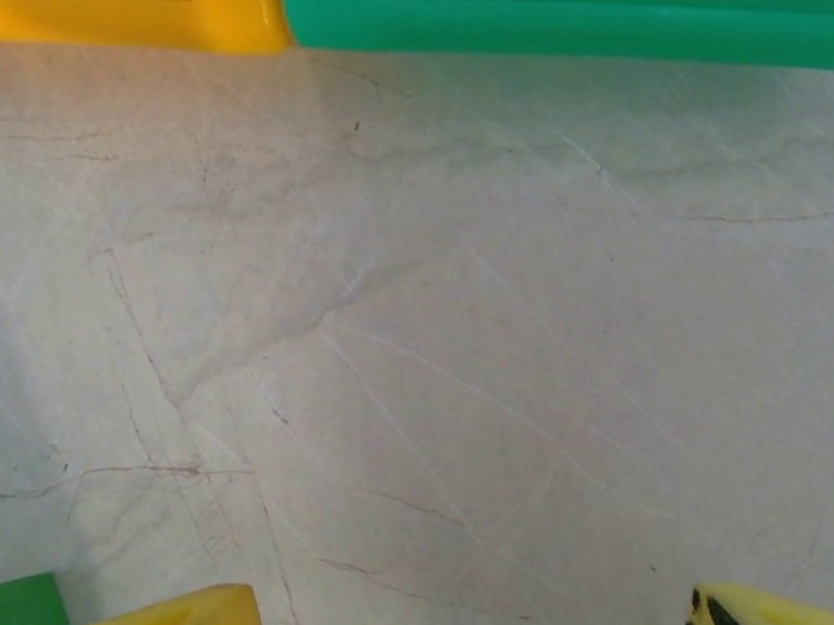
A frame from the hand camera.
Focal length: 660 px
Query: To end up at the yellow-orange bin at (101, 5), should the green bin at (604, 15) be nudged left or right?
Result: left
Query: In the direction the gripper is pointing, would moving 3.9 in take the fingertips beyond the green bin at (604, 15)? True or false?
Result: true
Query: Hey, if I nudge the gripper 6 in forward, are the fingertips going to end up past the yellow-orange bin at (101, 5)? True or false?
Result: true
